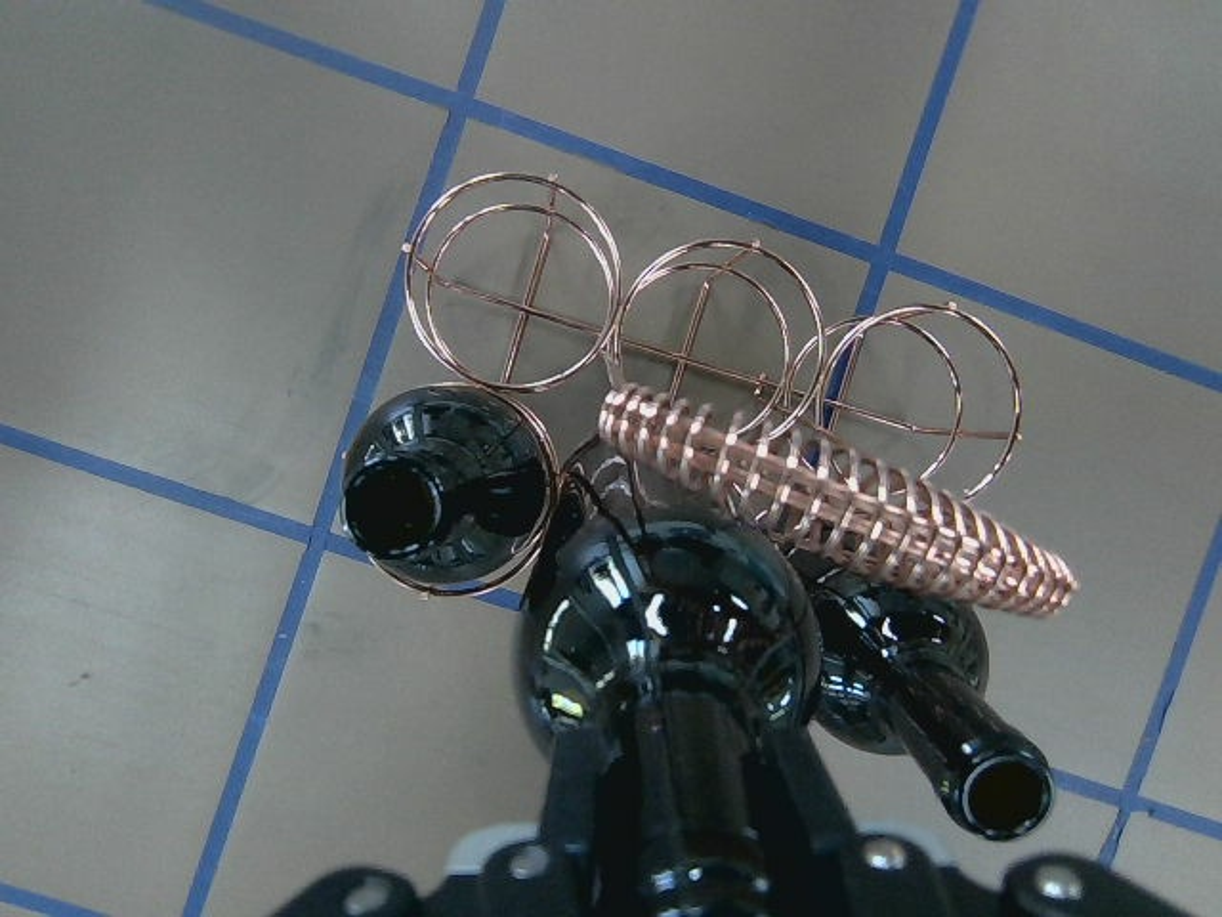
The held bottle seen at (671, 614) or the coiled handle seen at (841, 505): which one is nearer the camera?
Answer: The coiled handle
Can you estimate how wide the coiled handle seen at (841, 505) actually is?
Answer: 1.9 centimeters
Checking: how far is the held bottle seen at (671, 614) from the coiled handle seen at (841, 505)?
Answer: 5.0 centimeters
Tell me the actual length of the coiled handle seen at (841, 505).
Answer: 9.2 centimeters
